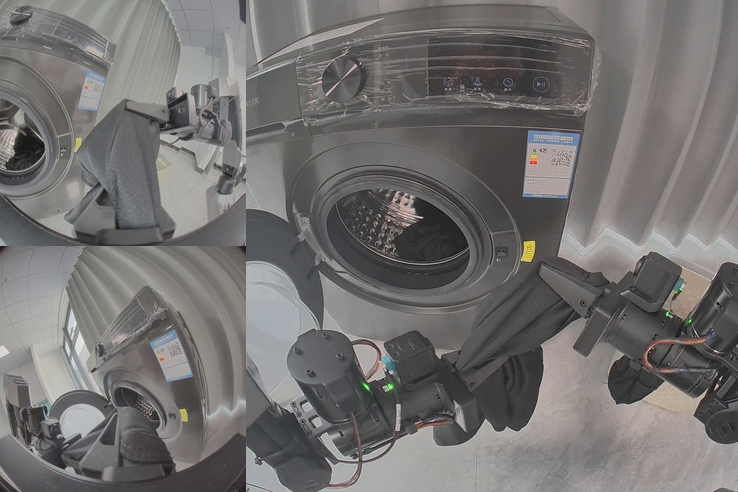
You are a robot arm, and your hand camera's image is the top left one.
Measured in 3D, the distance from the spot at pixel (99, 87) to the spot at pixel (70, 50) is 0.130 m.
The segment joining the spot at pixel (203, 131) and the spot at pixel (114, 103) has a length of 0.812 m.
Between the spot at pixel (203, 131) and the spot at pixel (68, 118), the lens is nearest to the spot at pixel (203, 131).
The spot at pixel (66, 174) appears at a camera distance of 0.267 m.
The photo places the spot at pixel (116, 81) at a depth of 0.814 m.
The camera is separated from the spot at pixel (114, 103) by 0.881 m.
